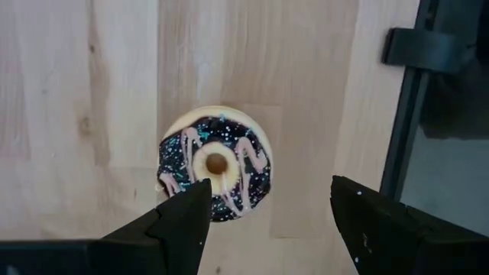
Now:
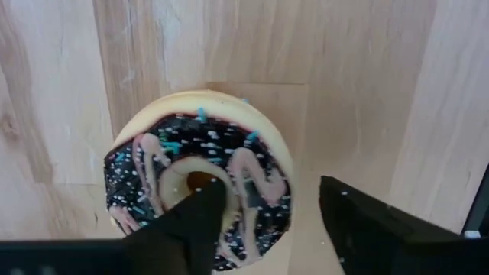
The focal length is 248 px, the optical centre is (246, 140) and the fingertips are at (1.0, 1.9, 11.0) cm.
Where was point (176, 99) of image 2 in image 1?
[208, 109]
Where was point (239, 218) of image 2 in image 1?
[239, 180]
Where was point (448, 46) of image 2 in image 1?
[358, 85]
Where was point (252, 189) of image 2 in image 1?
[248, 161]
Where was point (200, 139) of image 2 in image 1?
[221, 131]
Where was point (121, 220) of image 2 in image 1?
[167, 182]
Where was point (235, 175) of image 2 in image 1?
[239, 153]
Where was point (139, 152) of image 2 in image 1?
[185, 138]
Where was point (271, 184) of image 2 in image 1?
[259, 159]
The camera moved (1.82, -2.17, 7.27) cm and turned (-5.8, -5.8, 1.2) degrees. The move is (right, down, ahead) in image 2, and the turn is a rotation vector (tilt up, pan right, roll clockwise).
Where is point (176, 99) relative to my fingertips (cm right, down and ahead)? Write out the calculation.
Same point in image 1: (208, 109)
Lens distortion: small
With the camera's turn undone = (208, 109) rotated by (5.8, 5.8, -1.2) degrees = (232, 84)
Disparity in x = 232 − 176 = 56 px
Pixels from centre = 232 − 246 = -14 px
Depth = (focal length × move right − pixels from centre × move ahead) / disparity = (248 × 1.82 − (-14) × 7.27) / 56 = (451.36 − (-101.78)) / 56 = 553.14 / 56 = 9.9 cm
Right of the camera = (x − centre x) × depth / focal length = (176 − 246) × 9.9 / 248 = -2.8 cm
Down from the camera = (y − centre y) × depth / focal length = (99 − 140) × 9.9 / 248 = -1.6 cm
Offset = (right, down, depth) − fingertips = (-2.8, -1.6, 9.9) − (1.0, 1.9, 11.0) = (-3.8, -3.5, -1.1) cm
Between the fingers? no
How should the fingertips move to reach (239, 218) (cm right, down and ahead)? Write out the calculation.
Same point in image 1: (239, 180)
Lens distortion: small
With the camera's turn undone = (239, 180) rotated by (5.8, 5.8, -1.2) degrees = (265, 154)
Disparity in y = 154 − 218 = -64 px
Pixels from centre = 154 − 140 = 14 px
Depth = (focal length × move down − pixels from centre × move ahead) / disparity = (248 × (-2.17) − 14 × 7.27) / (-64) = (-538.16 − 101.78) / (-64) = -639.94 / (-64) = 10.0 cm
Right of the camera = (x − centre x) × depth / focal length = (239 − 246) × 10.0 / 248 = -0.3 cm
Down from the camera = (y − centre y) × depth / focal length = (218 − 140) × 10.0 / 248 = 3.1 cm
Offset = (right, down, depth) − fingertips = (-0.3, 3.1, 10.0) − (1.0, 1.9, 11.0) = (-1.3, 1.2, -1.0) cm
Between the fingers? yes
